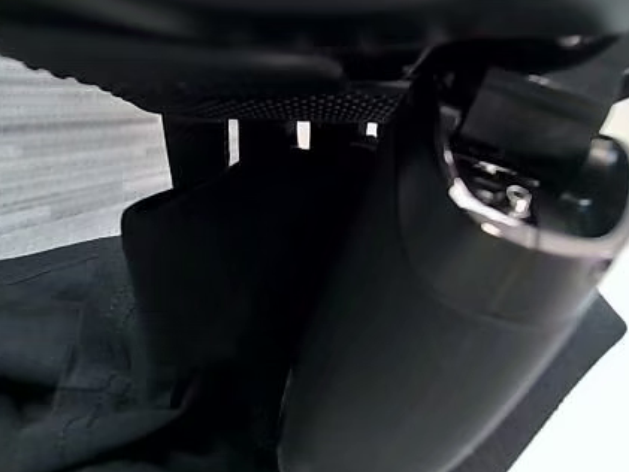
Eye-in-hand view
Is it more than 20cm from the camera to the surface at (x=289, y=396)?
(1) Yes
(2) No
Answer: (2)
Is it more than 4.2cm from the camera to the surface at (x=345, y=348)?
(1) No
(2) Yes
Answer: (2)
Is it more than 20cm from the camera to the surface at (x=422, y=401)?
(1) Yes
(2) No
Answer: (2)
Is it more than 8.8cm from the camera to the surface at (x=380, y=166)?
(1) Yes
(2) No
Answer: (2)
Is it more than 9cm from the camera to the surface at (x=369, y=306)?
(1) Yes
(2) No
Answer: (2)
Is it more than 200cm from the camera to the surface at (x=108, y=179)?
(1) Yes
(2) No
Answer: (2)
